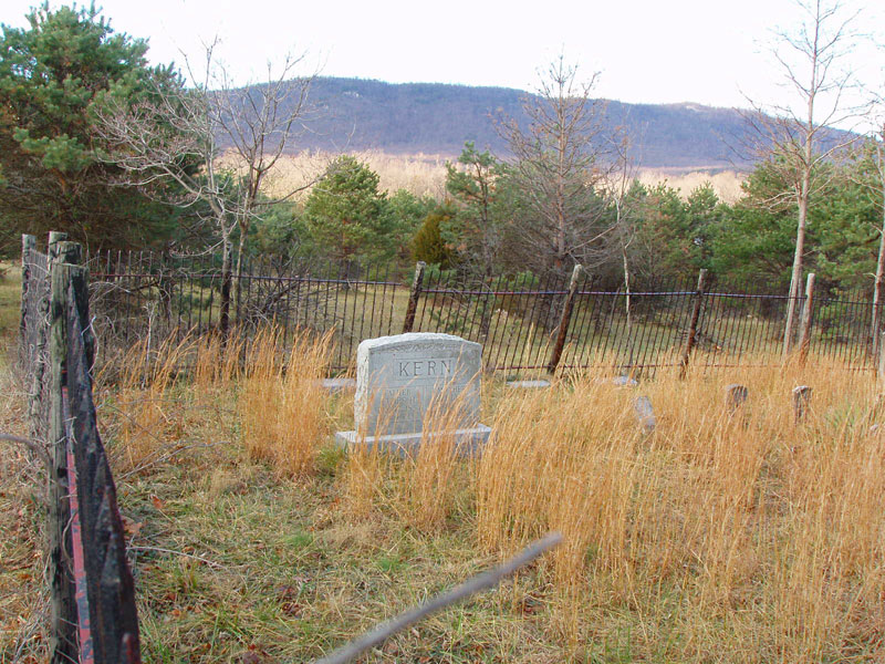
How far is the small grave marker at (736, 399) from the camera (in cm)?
658.2
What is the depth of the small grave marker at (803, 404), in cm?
646.1
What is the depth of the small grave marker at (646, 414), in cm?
628.1
